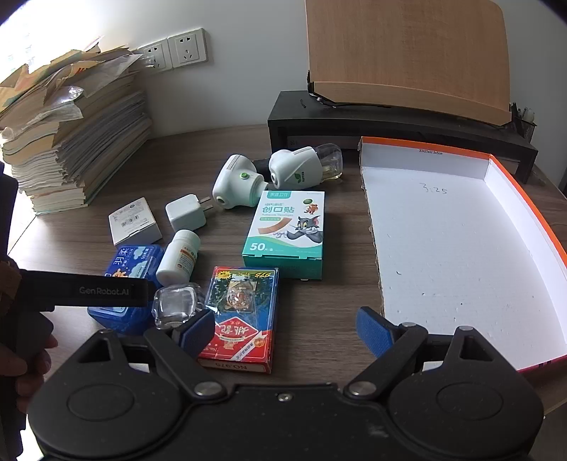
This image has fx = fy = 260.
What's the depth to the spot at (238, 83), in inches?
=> 19.2 inches
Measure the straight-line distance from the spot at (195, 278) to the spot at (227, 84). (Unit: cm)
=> 45.5 centimetres
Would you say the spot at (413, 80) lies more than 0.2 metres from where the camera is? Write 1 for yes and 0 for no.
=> 1
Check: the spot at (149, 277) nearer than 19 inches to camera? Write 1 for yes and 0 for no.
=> 1
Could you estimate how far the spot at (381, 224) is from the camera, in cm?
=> 28.4 centimetres
